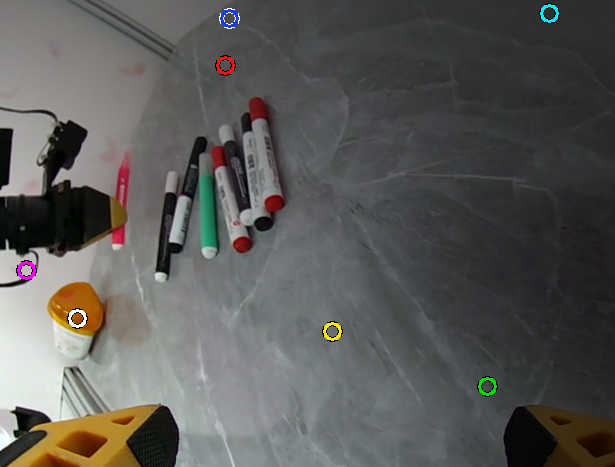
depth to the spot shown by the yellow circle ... 25.8 cm
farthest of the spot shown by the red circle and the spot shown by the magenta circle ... the spot shown by the magenta circle
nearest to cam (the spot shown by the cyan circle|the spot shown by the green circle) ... the spot shown by the green circle
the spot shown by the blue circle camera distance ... 60.2 cm
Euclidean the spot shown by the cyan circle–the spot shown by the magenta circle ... 86.3 cm
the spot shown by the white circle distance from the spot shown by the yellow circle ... 44.4 cm
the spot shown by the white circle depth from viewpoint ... 50.3 cm
